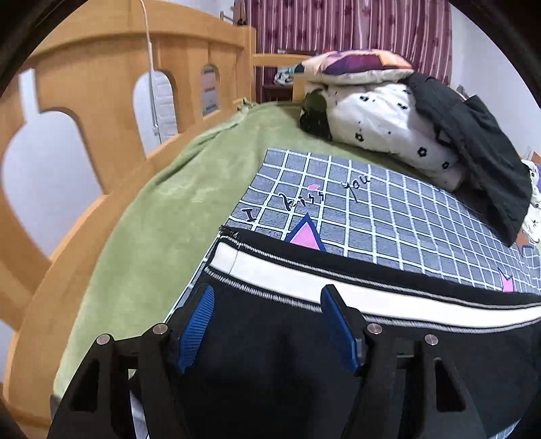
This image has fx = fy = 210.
- Can the camera see the checked woven sheet right now? Return JSON.
- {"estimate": true}
- Judging from the image, how far is the spot at pixel x=261, y=149 from the spot at pixel x=299, y=250? I need it in centimeters. Return JSON.
- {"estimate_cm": 28.7}
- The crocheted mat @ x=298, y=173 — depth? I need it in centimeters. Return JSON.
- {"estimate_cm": null}
